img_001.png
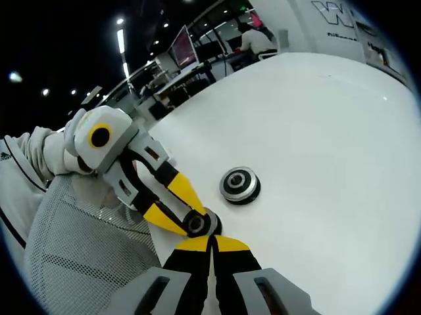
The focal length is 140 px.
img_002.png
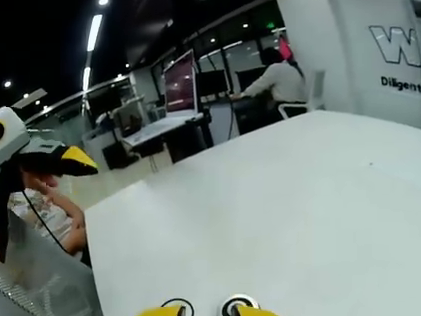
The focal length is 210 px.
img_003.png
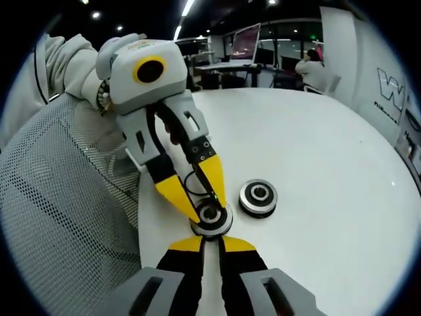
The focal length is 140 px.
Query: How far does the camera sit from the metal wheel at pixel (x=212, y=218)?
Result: 127 mm.
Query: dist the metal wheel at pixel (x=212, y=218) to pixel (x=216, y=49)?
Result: 5521 mm.
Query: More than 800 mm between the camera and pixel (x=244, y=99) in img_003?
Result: No.
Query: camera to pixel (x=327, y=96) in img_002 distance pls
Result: 1868 mm.
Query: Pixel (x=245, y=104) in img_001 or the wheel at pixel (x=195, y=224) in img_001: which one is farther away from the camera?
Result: Pixel (x=245, y=104) in img_001.
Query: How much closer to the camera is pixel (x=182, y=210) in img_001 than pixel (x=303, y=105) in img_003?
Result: 231 mm.
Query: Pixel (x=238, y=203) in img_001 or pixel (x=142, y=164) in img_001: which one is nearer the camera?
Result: Pixel (x=238, y=203) in img_001.
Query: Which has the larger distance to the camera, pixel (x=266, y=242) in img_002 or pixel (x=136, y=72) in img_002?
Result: Pixel (x=136, y=72) in img_002.
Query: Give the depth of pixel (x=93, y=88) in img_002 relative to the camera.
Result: 4526 mm.
